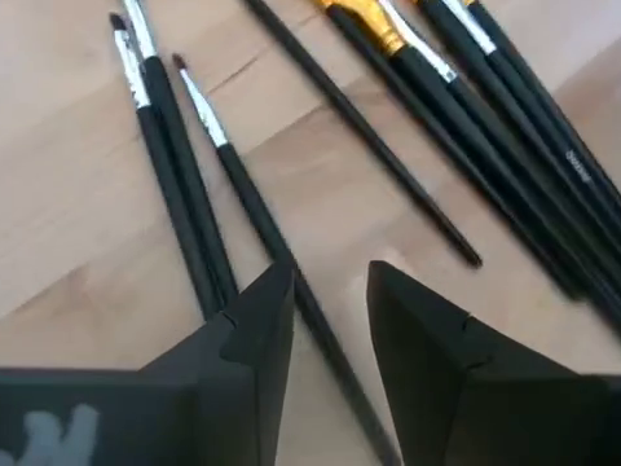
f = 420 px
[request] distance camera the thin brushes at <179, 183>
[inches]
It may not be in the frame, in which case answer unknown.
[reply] Estimated at 5.0 inches.
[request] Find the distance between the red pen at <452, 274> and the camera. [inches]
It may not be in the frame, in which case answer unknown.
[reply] unknown
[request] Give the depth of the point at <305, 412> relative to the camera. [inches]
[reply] It's about 4.6 inches away.
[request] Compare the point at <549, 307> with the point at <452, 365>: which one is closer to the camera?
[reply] The point at <452, 365> is closer to the camera.
